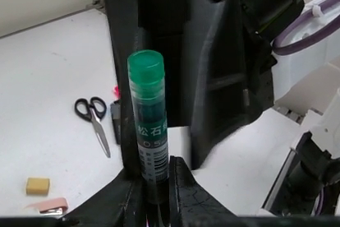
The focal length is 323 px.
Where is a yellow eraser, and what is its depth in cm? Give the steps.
Position in the image: (37, 186)
Endpoints: (26, 186), (49, 186)
Size in pixels = 49 - 26 = 23 px
True size ≈ 3.4 cm
Depth = focal length × true size / size in pixels = 323 × 3.4 / 23 = 47.7 cm
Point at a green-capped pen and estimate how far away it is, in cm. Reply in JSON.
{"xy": [146, 130], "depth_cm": 9.7}
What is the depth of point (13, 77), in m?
0.669
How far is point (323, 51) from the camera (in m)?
0.309
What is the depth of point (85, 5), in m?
0.973
